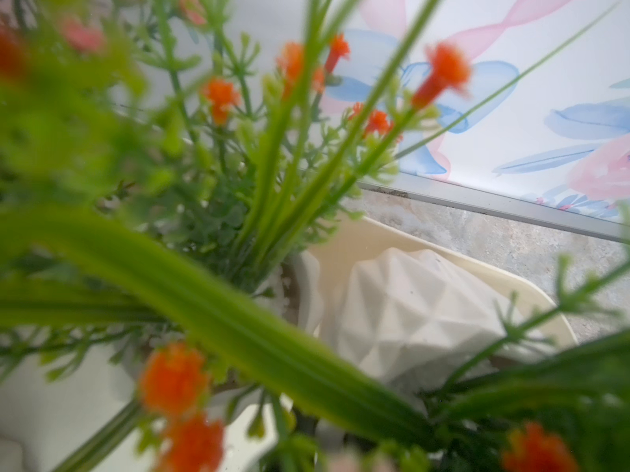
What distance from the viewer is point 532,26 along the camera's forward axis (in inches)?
6.04

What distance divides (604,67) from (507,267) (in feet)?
0.542

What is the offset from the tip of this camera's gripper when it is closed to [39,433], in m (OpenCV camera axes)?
(-0.146, 0.043, 0.047)

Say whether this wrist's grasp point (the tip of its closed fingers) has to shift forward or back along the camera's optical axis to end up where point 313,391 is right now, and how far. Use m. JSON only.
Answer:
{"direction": "back", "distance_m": 0.038}

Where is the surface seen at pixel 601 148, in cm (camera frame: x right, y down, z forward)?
(26.8, -7.7, 23.2)

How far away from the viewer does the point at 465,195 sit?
0.911 feet

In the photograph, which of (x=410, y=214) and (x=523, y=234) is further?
(x=523, y=234)

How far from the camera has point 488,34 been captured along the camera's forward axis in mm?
159

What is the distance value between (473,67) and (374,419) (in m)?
0.213

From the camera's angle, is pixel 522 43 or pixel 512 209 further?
pixel 512 209

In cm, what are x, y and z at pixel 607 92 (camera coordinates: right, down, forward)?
(21.9, -10.0, 18.6)

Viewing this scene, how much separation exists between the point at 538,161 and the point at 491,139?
6.7cm

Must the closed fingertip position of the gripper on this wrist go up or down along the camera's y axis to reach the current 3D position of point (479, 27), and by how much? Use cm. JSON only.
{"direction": "up", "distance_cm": 17.0}

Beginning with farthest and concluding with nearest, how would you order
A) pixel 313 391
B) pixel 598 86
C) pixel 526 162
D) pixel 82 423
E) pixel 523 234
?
pixel 523 234 > pixel 526 162 > pixel 598 86 > pixel 82 423 > pixel 313 391

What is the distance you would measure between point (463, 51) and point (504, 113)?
0.072 metres

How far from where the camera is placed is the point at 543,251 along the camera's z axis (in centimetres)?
28.0

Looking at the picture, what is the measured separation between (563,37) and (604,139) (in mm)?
129

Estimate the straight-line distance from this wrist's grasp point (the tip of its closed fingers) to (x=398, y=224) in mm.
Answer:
175

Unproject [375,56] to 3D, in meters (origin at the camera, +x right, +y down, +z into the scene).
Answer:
(0.041, -0.113, 0.177)

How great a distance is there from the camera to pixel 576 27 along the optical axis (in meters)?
0.153

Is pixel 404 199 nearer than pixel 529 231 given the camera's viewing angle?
Yes

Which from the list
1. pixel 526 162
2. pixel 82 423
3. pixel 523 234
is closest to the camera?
pixel 82 423

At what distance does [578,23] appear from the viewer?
150 millimetres

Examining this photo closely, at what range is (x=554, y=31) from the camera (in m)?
0.155

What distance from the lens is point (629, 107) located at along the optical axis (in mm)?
195

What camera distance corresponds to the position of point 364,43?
0.170m

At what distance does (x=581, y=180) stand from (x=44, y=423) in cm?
47.6
